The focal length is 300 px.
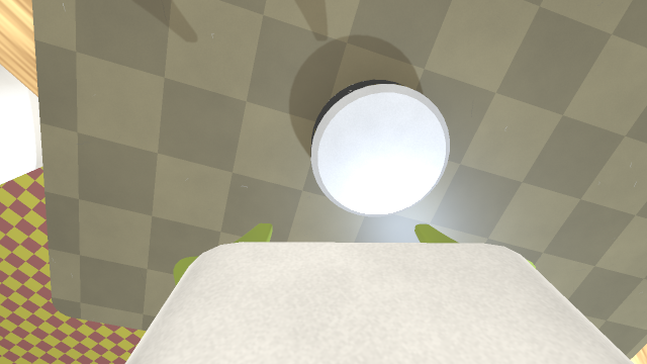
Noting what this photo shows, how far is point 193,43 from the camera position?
0.187m

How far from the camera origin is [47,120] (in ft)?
0.665

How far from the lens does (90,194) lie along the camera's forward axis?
8.86 inches

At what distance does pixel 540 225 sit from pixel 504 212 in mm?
35

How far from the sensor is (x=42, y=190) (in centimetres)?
110.6

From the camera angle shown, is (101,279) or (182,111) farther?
(101,279)

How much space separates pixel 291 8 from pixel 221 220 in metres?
0.157

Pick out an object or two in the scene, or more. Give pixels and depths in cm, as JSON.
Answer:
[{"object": "can", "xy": [379, 148], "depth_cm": 18.0}]

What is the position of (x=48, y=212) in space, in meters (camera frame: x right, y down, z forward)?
(-0.208, 0.023, 0.230)

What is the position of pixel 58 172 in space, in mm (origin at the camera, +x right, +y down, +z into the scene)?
(-190, -7, 217)

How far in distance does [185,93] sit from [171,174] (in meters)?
0.060

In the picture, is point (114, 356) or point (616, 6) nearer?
point (616, 6)

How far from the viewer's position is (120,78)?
19.3cm

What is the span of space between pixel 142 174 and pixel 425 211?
0.700 ft

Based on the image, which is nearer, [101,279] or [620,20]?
[620,20]

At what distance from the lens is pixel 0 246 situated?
3.920 ft

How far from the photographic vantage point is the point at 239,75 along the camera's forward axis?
19.4cm

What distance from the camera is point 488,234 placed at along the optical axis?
0.815 feet
